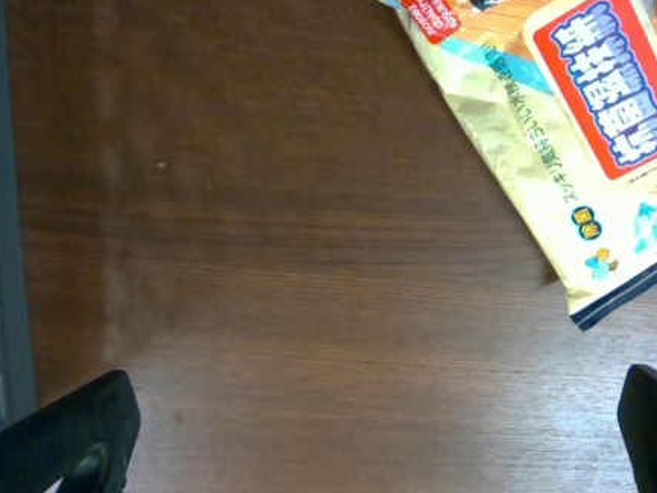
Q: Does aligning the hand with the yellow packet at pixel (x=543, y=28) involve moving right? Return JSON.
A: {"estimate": true}
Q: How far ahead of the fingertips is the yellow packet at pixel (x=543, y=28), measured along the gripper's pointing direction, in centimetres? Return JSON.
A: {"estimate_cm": 18}
